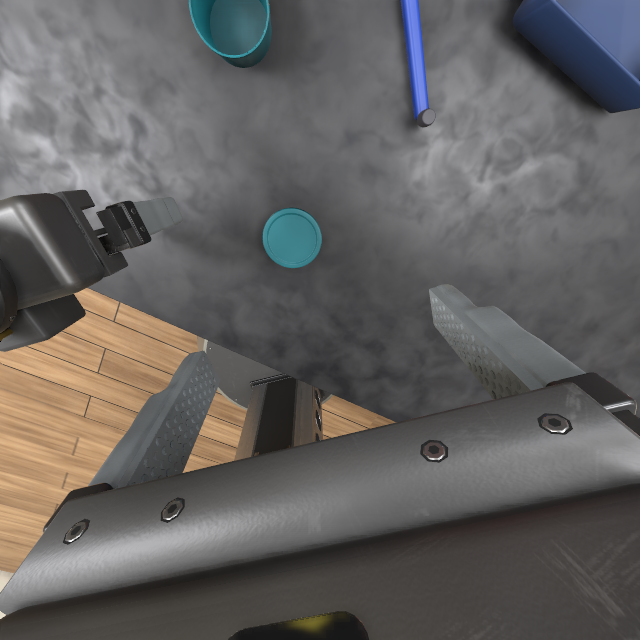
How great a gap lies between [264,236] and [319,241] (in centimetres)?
6.5

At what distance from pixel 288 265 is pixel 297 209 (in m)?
0.066

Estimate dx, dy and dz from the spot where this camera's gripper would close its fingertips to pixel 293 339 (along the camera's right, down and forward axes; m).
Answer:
(-0.036, 0.019, 0.287)

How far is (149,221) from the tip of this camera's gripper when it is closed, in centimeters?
14.3

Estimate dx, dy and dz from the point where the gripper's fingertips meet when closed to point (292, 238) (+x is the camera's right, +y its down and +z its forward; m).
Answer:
(-0.032, -0.105, 0.218)

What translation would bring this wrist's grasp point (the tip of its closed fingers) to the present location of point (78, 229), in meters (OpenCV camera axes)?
(-0.125, -0.056, 0.011)

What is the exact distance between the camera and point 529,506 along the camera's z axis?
45mm

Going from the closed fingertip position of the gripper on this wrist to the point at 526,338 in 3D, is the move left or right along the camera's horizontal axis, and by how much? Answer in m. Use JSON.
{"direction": "right", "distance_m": 0.063}

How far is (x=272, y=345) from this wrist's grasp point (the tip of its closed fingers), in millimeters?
299

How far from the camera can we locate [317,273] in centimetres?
39.8

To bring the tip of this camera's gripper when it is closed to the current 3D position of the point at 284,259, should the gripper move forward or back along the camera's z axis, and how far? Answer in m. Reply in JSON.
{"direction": "forward", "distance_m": 0.229}

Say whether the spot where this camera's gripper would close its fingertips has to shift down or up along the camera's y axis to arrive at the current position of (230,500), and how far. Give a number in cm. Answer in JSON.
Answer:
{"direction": "down", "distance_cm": 2.5}

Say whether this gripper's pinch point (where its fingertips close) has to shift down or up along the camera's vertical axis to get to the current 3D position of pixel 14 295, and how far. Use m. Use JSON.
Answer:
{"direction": "up", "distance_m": 0.020}

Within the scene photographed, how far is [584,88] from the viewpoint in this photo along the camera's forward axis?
314 mm

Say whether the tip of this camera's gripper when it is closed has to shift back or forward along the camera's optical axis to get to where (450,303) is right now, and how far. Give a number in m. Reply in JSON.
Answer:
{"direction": "back", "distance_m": 0.027}

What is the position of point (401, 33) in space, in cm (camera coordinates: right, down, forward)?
(7.7, -27.2, 29.6)

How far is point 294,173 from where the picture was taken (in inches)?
13.65

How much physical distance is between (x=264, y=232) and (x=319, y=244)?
0.066m

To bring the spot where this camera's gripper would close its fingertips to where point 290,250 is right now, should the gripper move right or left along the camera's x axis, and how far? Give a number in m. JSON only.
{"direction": "left", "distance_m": 0.035}

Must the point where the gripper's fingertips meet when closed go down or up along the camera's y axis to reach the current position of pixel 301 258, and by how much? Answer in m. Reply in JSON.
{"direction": "up", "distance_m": 0.084}
